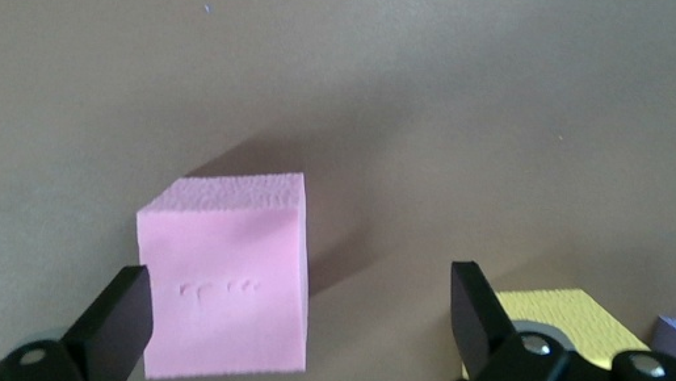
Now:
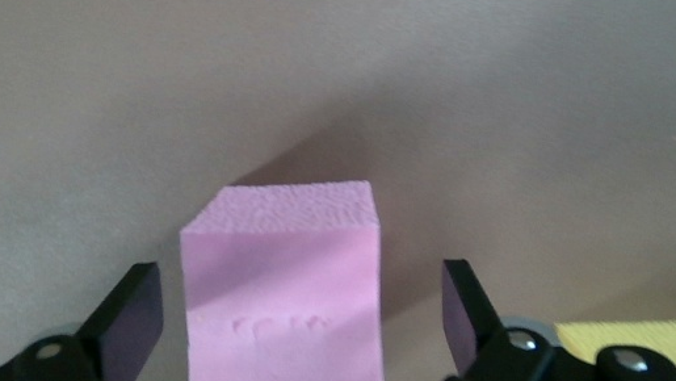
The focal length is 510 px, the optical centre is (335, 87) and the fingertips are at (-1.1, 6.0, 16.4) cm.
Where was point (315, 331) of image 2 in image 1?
[248, 293]
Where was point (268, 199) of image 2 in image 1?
[215, 187]
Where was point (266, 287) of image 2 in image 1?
[208, 258]
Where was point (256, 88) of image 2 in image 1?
[207, 94]
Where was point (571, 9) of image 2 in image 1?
[474, 28]
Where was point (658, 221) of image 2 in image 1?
[546, 206]
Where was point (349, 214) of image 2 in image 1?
[279, 199]
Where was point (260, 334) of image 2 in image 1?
[203, 296]
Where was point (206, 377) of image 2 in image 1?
[158, 333]
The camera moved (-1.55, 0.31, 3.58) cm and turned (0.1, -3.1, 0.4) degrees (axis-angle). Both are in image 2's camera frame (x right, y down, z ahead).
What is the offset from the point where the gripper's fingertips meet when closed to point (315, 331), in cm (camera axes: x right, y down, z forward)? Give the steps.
In image 1: (248, 293)
Lens distortion: small
With the camera's turn undone = (248, 293) rotated by (-0.1, 3.1, -0.4) degrees = (278, 293)
Shift in y = 293 − 331 = -38 px
Pixels from centre = 293 − 87 = 206 px
Depth = (focal length × move down − pixels from centre × move ahead) / shift = (510 × 0.31 − 206 × 3.58) / (-38) = (158.1 − 737.48) / (-38) = -579.38 / (-38) = 15.2 cm
Right of the camera = (x − centre x) × depth / focal length = (315 − 335) × 15.2 / 510 = -0.6 cm
Down from the camera = (y − centre y) × depth / focal length = (331 − 87) × 15.2 / 510 = 7.3 cm
From the fingertips = (right, down, depth) − fingertips = (-0.6, 7.3, 15.2) − (-1.1, 6.0, 16.4) = (0.5, 1.3, -1.2) cm
Would closing now pinch that exact spot? maybe
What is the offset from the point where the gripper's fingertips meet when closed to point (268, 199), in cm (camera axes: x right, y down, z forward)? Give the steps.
In image 1: (215, 187)
Lens distortion: small
With the camera's turn undone = (215, 187) rotated by (-0.1, 3.1, -0.4) degrees = (244, 188)
Shift in x = 244 − 268 = -24 px
Pixels from centre = 244 − 335 = -91 px
Depth = (focal length × move right − pixels from centre × move ahead) / shift = (510 × (-1.55) − (-91) × 3.58) / (-24) = (-790.5 − (-325.78)) / (-24) = -464.72 / (-24) = 19.4 cm
Right of the camera = (x − centre x) × depth / focal length = (268 − 335) × 19.4 / 510 = -2.5 cm
Down from the camera = (y − centre y) × depth / focal length = (199 − 87) × 19.4 / 510 = 4.3 cm
From the fingertips = (right, down, depth) − fingertips = (-2.5, 4.3, 19.4) − (-1.1, 6.0, 16.4) = (-1.4, -1.7, 3.0) cm
Would closing now pinch that exact spot? no
